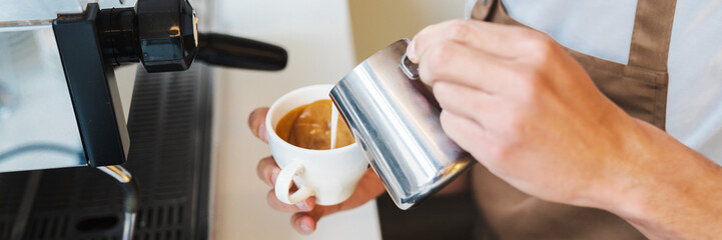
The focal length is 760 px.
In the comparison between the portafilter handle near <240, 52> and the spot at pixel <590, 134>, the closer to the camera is the spot at pixel <590, 134>.
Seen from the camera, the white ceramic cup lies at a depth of fifty-seven centimetres.
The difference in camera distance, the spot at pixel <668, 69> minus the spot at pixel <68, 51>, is twenty-three centimetres.
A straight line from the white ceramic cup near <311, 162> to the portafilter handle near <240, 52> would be sixteen centimetres long.
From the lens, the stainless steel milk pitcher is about fifty centimetres away.
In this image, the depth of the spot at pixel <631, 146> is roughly fifty centimetres.
